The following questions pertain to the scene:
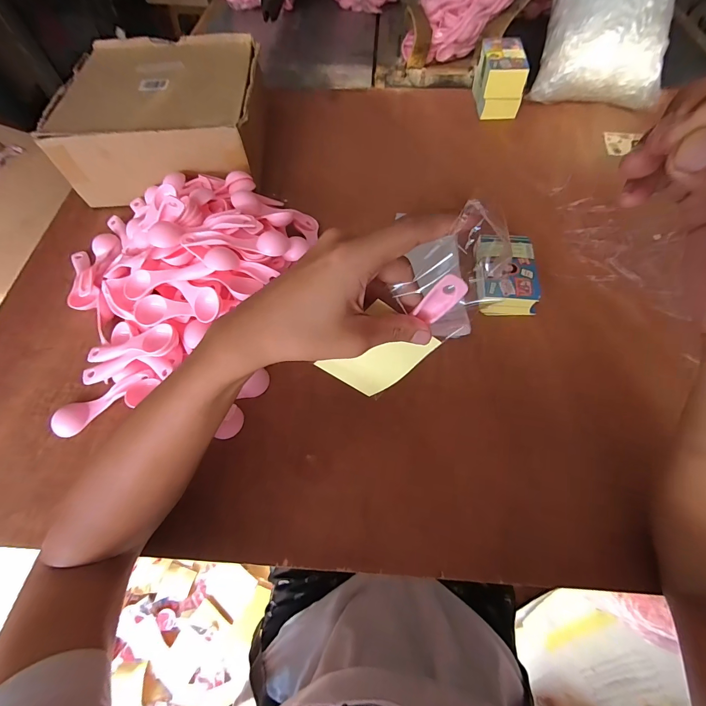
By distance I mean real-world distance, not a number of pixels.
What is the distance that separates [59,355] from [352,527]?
38.2 cm

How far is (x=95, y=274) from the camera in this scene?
43.0 cm

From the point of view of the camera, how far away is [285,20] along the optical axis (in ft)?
2.860

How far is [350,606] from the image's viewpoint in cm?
42.3

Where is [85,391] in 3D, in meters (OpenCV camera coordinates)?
(-0.299, 0.043, 0.379)

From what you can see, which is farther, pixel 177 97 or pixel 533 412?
pixel 177 97

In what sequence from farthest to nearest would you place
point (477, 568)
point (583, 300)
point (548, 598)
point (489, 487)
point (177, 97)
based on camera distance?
point (548, 598)
point (177, 97)
point (583, 300)
point (489, 487)
point (477, 568)

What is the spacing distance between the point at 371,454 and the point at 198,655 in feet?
2.189

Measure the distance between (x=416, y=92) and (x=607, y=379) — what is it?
0.628 meters

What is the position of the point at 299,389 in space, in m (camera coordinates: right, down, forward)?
(-0.058, 0.040, 0.367)

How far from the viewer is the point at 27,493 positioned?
1.108 ft

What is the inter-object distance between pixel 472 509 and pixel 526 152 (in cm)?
57.4

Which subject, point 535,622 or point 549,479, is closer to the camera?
point 549,479

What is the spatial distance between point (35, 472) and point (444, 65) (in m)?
0.986

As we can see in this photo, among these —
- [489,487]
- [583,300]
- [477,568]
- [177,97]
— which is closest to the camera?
[477,568]

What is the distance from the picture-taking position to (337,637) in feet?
1.295

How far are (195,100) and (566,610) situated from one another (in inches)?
52.63

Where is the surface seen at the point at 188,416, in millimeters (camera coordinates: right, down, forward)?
(-106, 41, 217)

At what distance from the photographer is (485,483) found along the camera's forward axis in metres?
0.332

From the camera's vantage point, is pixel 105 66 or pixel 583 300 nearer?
pixel 583 300

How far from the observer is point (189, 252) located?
37.2cm

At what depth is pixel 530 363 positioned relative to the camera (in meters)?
0.383

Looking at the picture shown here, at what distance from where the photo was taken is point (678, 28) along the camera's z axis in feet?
2.648
